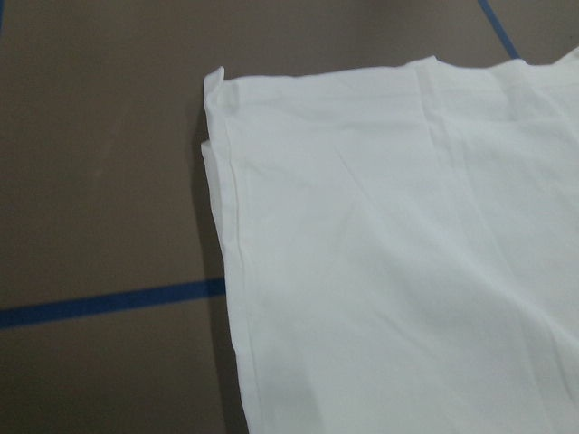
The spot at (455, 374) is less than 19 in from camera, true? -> Yep
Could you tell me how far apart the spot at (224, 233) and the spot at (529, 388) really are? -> 7.0 in
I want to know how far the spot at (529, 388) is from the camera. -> 8.6 in
